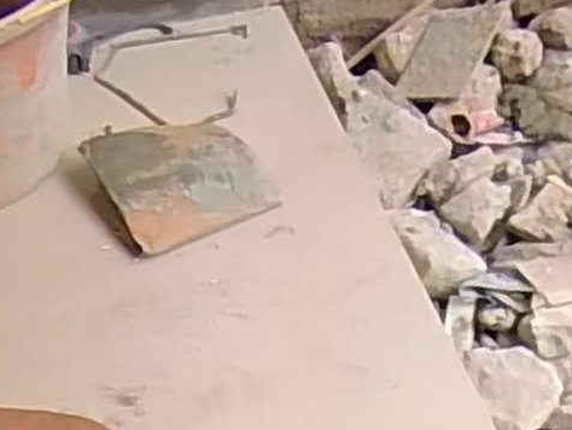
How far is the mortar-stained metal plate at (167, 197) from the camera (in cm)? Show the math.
Endpoints: (112, 203), (250, 146)
True span ≈ 13.2 cm
Span in the image = √((250 - 112)² + (203 - 146)²) = 149 px
Focal length ≈ 930 px
Depth = focal length × true span / span in the image = 930 × 13.2 / 149 = 82.4 cm
